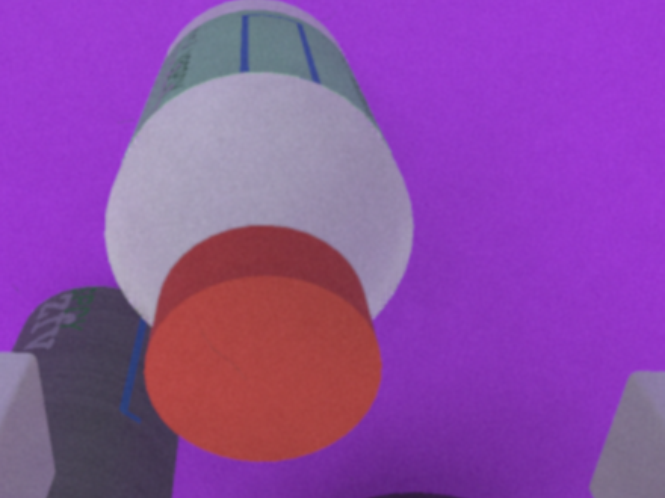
Advance the TCP 2cm along its approach direction: would it remain short of the can at <97, 461>? -> Yes
In 3D, how far are the fingertips from the bottle at <259, 234>, in cm? A rough figure will do. Reply in plain English. -> The distance separating the bottle at <259, 234> from the fingertips is 3cm.
Tell me whether the can at <97, 461> is left or right of the end effector. Reply in plain English. -> Relative to the gripper, the can at <97, 461> is on the left.
Tell me whether the jaws would still fall short of the spot at <552, 21> once pushed 20cm along their axis. -> No
So if I just push forward from here, do I pass within 3.7cm of the spot at <552, 21>? -> No
